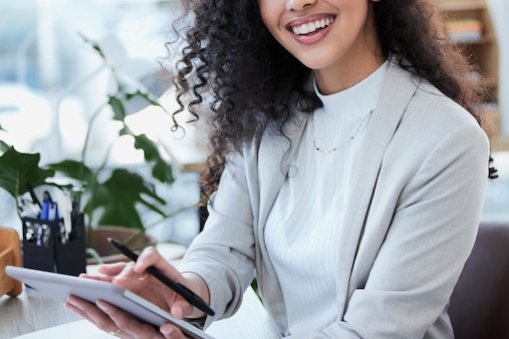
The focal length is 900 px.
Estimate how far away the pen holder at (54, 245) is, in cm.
155.6
